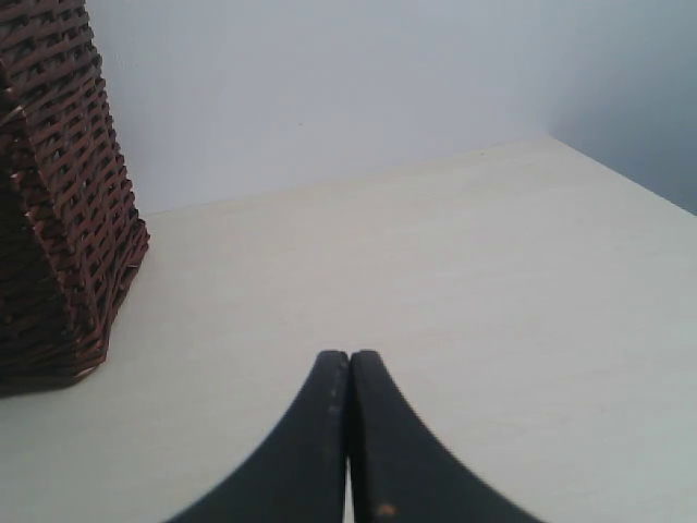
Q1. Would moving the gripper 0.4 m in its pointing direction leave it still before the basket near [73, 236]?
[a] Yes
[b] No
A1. [b] No

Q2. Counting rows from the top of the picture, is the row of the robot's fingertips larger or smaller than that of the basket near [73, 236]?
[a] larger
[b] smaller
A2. [a] larger

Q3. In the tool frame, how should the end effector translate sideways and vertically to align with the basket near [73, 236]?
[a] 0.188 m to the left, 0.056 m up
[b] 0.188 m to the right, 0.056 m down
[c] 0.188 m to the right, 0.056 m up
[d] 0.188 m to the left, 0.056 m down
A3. [d] 0.188 m to the left, 0.056 m down

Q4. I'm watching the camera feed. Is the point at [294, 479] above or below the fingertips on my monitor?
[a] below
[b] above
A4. [a] below

